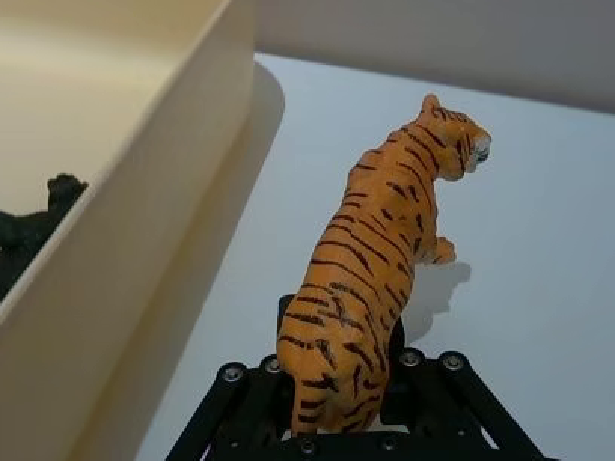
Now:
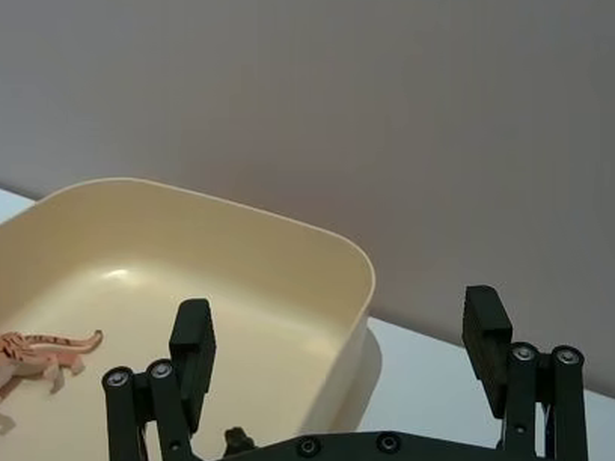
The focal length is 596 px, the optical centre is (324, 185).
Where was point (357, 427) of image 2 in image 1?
[256, 183]
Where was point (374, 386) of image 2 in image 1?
[276, 128]
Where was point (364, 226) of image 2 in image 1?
out of view
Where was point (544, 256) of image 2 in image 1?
out of view
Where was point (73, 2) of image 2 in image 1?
out of view
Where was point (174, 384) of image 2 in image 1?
on the gripper
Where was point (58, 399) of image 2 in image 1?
out of view
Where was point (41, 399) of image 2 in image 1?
out of view
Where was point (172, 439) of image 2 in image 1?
on the gripper
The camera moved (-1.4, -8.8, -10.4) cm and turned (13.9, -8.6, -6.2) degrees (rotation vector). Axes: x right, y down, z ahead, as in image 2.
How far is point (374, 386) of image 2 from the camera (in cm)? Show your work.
Match in image 1: (276, 128)
Lens distortion: small
With the camera's turn undone = (276, 128) rotated by (-13.9, 8.6, 6.2) degrees = (364, 273)
Shift in y = 273 − 386 = -113 px
Pixels from centre = 273 − 185 = 88 px
Depth = (focal length × move down − pixels from centre × move ahead) ÷ shift = (596 × (-8.8) − 88 × (-10.4)) ÷ (-113) = (-5244.8 − (-915.2)) ÷ (-113) = -4329.6 ÷ (-113) = 38.3 cm
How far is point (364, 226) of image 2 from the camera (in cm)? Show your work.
Match in image 1: out of view, so can't triangulate
Estimated depth ≈ 40.5 cm
